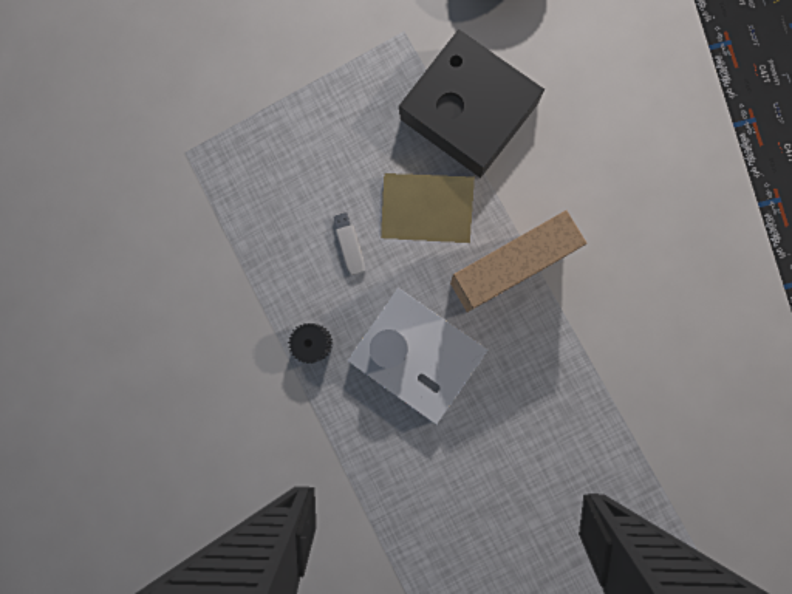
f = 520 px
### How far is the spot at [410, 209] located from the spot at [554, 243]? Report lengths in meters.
approx. 0.127 m

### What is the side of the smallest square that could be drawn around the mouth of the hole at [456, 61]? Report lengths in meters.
approx. 0.010 m

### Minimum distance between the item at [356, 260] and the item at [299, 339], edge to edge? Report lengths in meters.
approx. 0.048 m

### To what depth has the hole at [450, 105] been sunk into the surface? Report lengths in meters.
approx. 0.005 m

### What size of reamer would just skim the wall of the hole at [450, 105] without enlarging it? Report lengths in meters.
approx. 0.022 m

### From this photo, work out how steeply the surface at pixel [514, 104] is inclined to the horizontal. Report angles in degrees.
approx. 0 deg

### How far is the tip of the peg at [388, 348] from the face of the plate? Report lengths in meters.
approx. 0.018 m

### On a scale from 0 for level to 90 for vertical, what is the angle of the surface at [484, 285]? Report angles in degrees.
approx. 0 deg

